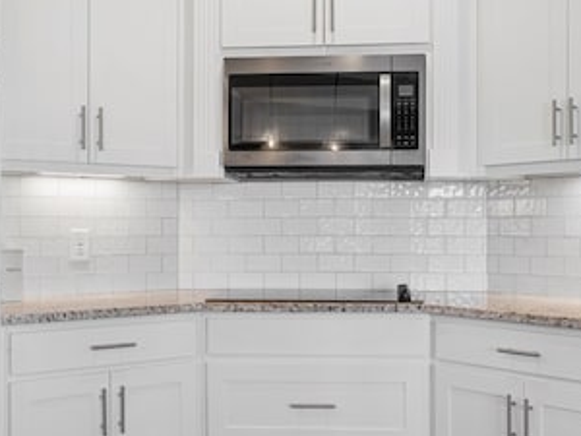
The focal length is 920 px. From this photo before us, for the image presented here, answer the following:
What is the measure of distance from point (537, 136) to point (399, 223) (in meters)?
0.75

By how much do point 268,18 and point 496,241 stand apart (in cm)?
128

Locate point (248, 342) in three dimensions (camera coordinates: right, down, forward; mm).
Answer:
(-146, 436, 3238)

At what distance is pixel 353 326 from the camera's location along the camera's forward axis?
10.5 ft

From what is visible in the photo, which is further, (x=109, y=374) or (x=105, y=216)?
(x=105, y=216)

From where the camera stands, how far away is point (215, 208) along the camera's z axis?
3.86 metres

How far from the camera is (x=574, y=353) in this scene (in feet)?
8.91

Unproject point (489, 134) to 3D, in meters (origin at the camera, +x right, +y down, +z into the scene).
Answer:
(0.73, -0.31, 3.37)

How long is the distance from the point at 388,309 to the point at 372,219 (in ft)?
2.23

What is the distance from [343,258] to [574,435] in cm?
131

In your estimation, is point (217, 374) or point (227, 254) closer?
point (217, 374)

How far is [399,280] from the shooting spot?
374 cm

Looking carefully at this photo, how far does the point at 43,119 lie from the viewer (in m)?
3.19

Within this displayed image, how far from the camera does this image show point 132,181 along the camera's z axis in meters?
3.74

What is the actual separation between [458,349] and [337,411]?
1.57ft

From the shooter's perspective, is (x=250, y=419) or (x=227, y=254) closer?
(x=250, y=419)

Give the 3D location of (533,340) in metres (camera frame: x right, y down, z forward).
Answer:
(0.75, 0.38, 2.83)

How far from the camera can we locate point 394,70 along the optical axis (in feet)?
11.1

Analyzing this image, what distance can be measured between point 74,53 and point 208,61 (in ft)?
1.65

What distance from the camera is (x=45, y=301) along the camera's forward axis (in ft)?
10.9

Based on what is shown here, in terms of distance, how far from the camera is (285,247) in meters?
3.81
